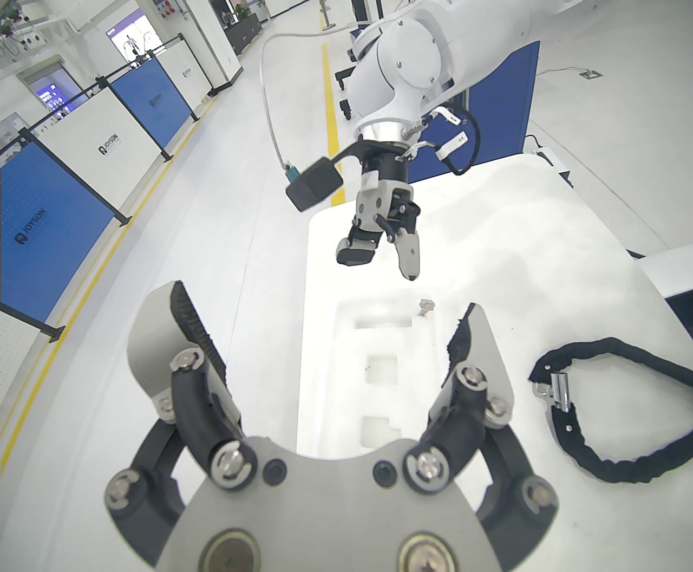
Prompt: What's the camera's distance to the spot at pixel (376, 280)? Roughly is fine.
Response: About 21 in.

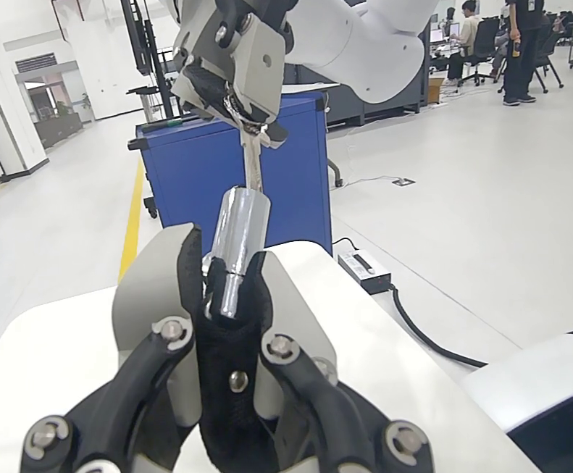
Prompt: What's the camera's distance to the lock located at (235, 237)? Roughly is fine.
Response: About 5 in.

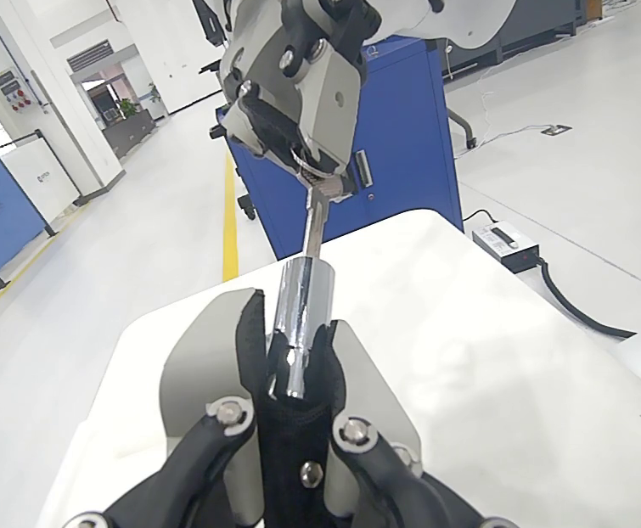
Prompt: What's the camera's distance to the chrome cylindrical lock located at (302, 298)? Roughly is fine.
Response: About 5 in.

